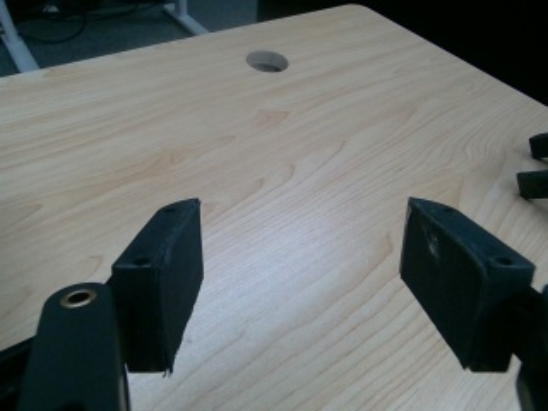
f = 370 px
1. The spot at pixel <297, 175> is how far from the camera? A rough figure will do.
311mm
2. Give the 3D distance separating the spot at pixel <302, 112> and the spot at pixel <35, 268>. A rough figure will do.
265mm
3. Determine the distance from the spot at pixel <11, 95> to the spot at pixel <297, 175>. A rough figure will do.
266mm
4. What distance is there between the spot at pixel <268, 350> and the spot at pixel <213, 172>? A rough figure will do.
148mm
